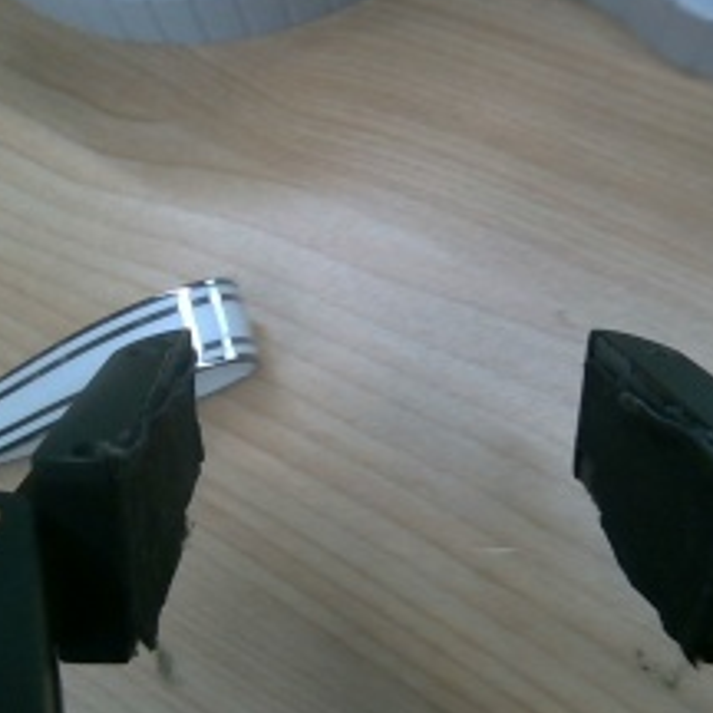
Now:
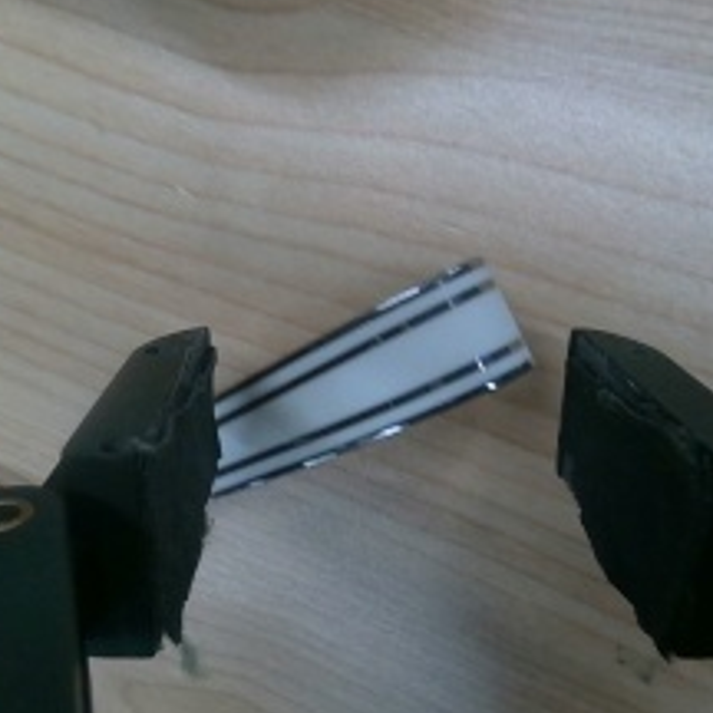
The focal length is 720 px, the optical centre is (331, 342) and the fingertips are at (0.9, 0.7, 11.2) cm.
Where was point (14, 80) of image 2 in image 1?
out of view
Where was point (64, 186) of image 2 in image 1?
out of view
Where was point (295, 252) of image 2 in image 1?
[116, 282]
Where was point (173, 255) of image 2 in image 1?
[24, 274]
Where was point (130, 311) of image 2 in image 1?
out of view
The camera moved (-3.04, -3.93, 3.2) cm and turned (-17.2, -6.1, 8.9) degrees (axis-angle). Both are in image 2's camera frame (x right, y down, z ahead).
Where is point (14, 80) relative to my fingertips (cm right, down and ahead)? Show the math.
In image 1: out of view, so can't triangulate
Depth by eye: about 13.3 cm
Right of the camera = (x - centre x) * depth / focal length = (14 - 331) * 13.3 / 720 = -5.9 cm
Down from the camera = (y - centre y) * depth / focal length = (80 - 342) * 13.3 / 720 = -4.8 cm
From the fingertips = (right, down, depth) - fingertips = (-5.9, -4.8, 13.3) - (0.9, 0.7, 11.2) = (-6.8, -5.5, 2.1) cm
Is that point where the fingertips would close? no
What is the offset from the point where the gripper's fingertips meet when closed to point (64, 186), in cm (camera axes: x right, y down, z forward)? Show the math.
In image 1: out of view, so can't triangulate
Depth by eye: about 13.3 cm
Right of the camera = (x - centre x) * depth / focal length = (64 - 331) * 13.3 / 720 = -4.9 cm
Down from the camera = (y - centre y) * depth / focal length = (186 - 342) * 13.3 / 720 = -2.9 cm
From the fingertips = (right, down, depth) - fingertips = (-4.9, -2.9, 13.3) - (0.9, 0.7, 11.2) = (-5.8, -3.6, 2.1) cm
Is that point where the fingertips would close? no
